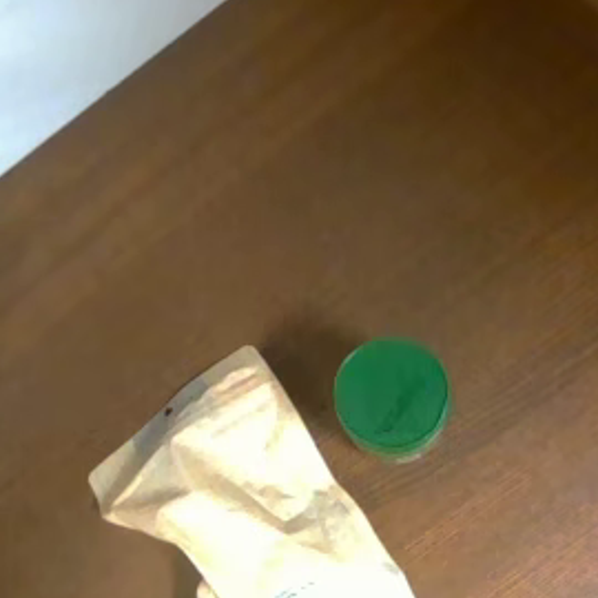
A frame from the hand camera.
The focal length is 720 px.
After rotating the image 180 degrees, does the white pouch appear to the left of the green-lidded jar?
No

Which way does the green-lidded jar slide in the picture if it's pulled toward the white pouch, right or left?
Left

